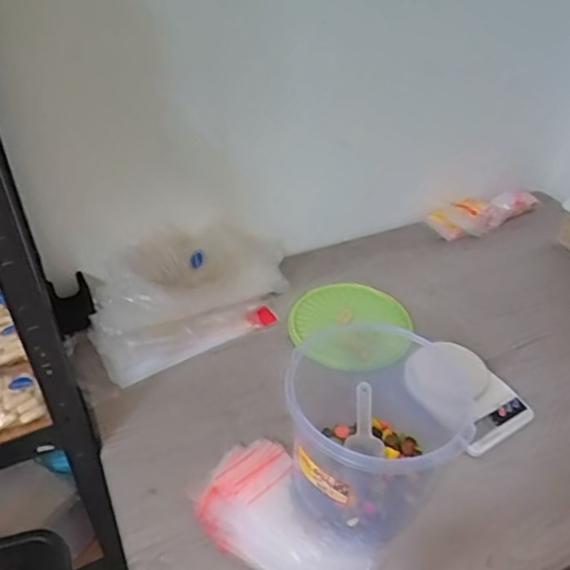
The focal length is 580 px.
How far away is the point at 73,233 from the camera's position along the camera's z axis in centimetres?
95.0

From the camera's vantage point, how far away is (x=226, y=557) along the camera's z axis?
704 millimetres

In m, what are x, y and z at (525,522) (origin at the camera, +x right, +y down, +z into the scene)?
(0.309, 0.305, 0.750)

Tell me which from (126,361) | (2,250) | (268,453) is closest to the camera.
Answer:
(2,250)

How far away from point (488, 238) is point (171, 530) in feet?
2.958

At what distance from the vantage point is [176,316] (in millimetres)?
931

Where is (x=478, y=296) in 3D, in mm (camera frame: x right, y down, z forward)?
(399, 23, 1201)

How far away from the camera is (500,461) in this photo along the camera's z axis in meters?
0.817

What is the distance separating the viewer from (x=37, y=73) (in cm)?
86.8

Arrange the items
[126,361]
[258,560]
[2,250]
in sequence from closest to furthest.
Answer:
1. [2,250]
2. [258,560]
3. [126,361]

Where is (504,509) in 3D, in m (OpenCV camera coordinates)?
(0.286, 0.292, 0.760)

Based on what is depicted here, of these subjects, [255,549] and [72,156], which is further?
[72,156]

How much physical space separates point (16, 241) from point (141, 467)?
378 millimetres

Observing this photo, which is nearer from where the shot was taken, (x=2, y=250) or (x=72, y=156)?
(x=2, y=250)

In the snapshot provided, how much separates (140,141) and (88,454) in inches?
18.42

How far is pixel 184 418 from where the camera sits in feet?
2.840

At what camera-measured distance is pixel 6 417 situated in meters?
0.709

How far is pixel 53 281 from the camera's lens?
0.977 m

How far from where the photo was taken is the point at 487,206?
128.3 centimetres

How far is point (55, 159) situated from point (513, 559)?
85.2 centimetres

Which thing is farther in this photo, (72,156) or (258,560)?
(72,156)

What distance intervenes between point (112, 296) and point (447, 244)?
0.708 metres

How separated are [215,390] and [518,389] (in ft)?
1.554
